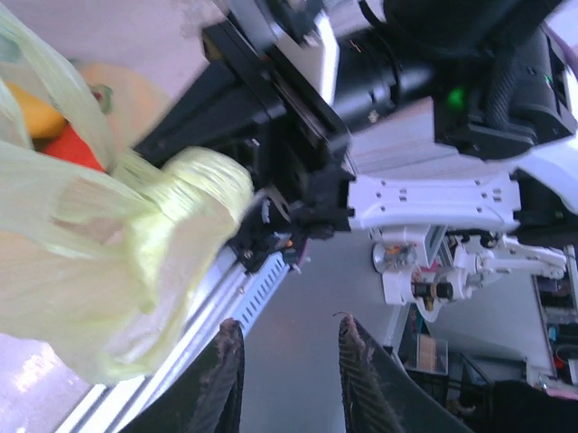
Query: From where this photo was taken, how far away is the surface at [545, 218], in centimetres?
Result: Approximately 38.3 cm.
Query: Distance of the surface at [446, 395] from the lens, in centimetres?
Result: Close to 300.7 cm.
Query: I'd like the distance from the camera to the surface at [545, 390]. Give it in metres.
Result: It's roughly 2.672 m from the lens.
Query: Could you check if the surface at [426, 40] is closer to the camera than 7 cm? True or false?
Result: False
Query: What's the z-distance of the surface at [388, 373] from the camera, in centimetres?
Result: About 6.8 cm from the camera.
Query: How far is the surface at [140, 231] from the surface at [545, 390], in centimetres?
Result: Roughly 352.7 cm in a straight line.
